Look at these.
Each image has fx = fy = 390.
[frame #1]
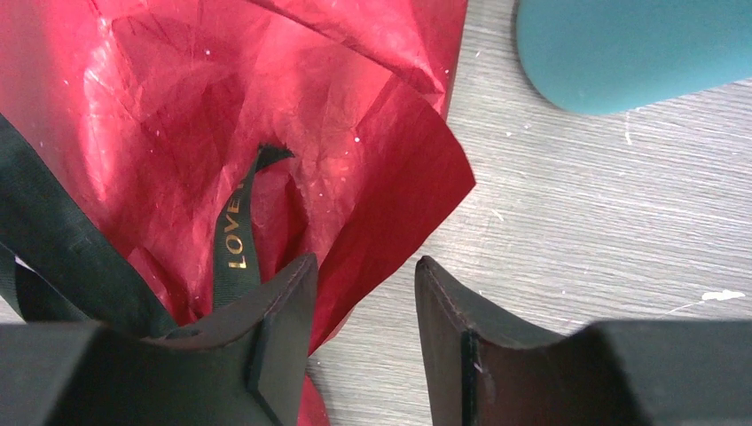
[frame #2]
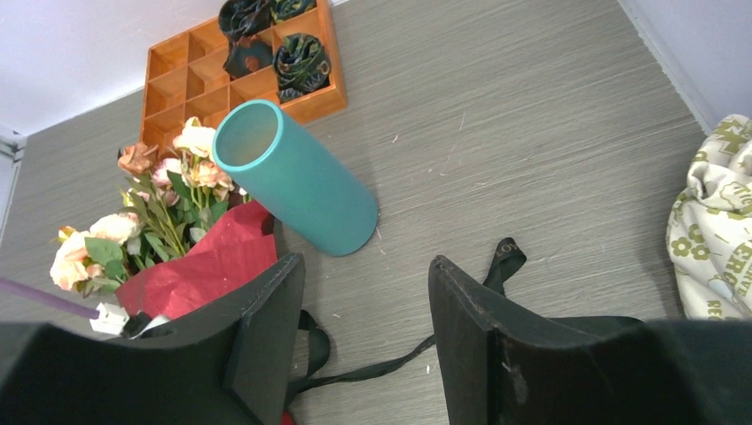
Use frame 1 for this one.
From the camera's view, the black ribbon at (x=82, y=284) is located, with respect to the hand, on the left.
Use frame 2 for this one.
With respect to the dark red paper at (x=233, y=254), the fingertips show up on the right side of the frame.
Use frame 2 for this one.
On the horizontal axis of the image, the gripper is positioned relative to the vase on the right.
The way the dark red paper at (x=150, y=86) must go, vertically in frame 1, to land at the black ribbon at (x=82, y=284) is down.
